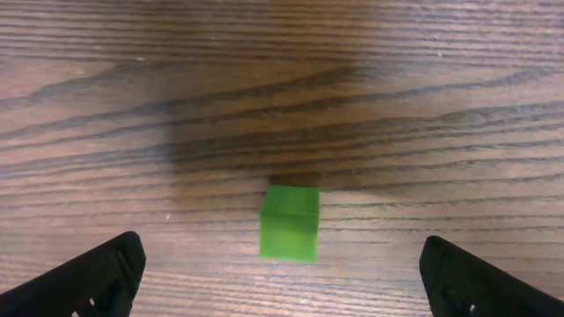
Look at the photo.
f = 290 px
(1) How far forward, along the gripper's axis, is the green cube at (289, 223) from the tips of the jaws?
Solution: 2.3 cm ahead.
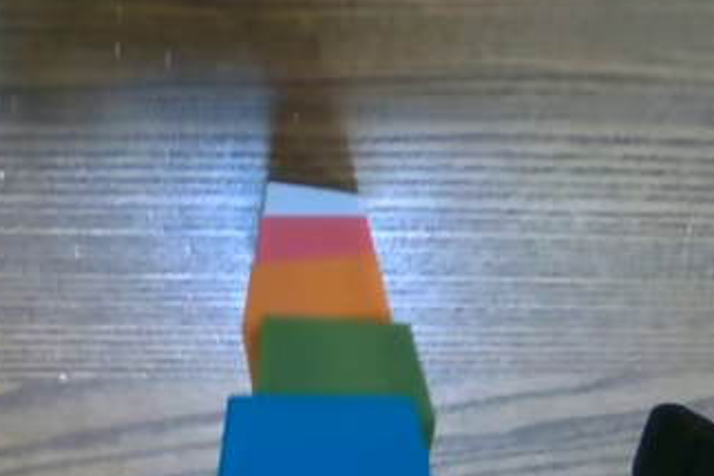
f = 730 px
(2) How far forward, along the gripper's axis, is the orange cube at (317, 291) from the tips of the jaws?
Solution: 4.0 cm ahead.
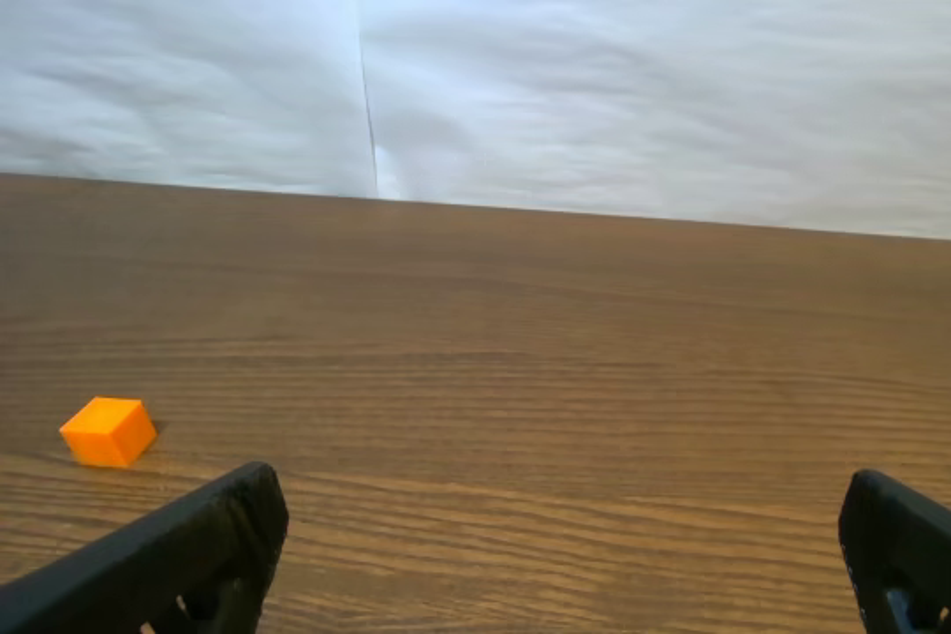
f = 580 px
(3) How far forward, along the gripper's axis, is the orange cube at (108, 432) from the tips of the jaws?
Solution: 16.0 cm ahead.
